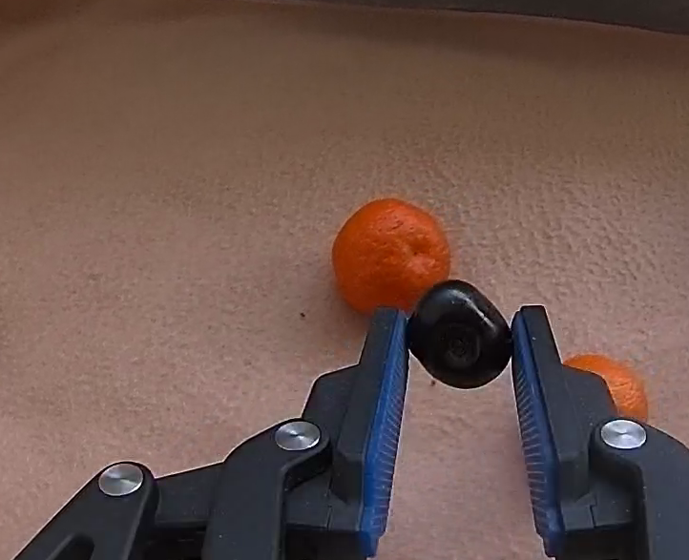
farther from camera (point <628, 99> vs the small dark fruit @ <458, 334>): point <628, 99>
